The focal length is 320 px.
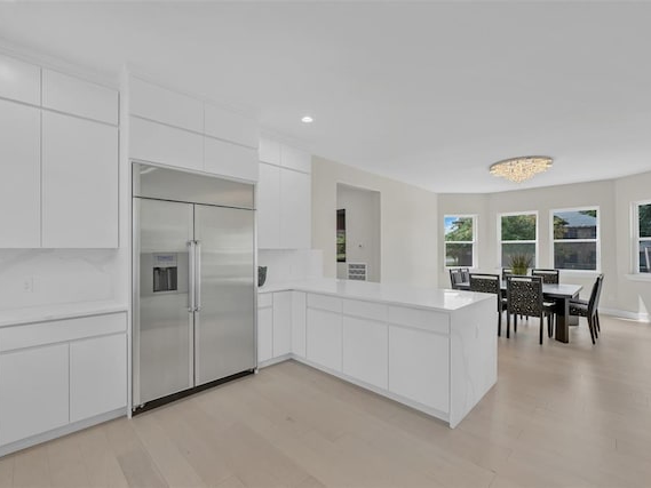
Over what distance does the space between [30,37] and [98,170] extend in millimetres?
930

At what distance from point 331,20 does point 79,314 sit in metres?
2.62

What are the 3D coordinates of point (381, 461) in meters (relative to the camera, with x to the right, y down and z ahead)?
(0.35, 1.35, 2.02)

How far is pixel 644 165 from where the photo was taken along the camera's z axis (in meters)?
5.31

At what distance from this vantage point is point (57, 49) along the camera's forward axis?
223 centimetres

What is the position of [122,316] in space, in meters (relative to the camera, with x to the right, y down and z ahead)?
(-1.59, 0.57, 2.48)

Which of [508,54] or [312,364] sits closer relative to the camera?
[508,54]

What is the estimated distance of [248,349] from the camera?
3.25 meters

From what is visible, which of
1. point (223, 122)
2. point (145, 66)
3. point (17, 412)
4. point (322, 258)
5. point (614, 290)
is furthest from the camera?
point (614, 290)

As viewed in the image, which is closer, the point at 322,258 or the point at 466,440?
the point at 466,440

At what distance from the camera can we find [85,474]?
1850 millimetres

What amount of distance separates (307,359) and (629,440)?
102 inches

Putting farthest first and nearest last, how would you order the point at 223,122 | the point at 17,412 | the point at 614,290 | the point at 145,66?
the point at 614,290 → the point at 223,122 → the point at 145,66 → the point at 17,412

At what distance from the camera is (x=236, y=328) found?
3.15 m

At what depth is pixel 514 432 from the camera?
233 centimetres

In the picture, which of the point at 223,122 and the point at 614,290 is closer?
the point at 223,122

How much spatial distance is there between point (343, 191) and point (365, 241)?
1.13 metres

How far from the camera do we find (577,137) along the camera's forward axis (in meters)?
4.00

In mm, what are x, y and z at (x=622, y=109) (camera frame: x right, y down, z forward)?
(2850, -1297, 3192)

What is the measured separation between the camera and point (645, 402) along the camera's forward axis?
2804mm

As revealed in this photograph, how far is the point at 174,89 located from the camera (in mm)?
2758

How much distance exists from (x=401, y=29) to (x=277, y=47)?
824mm

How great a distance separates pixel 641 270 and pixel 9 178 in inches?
351
